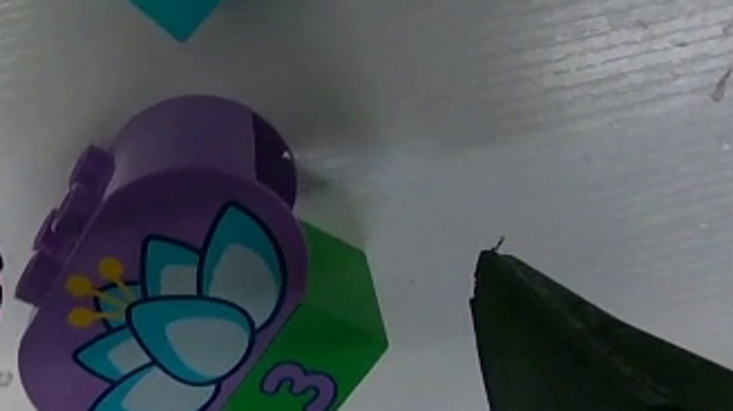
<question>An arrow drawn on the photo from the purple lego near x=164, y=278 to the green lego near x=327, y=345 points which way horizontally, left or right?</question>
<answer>right</answer>
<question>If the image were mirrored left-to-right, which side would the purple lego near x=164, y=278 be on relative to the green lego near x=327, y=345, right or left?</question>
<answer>right</answer>
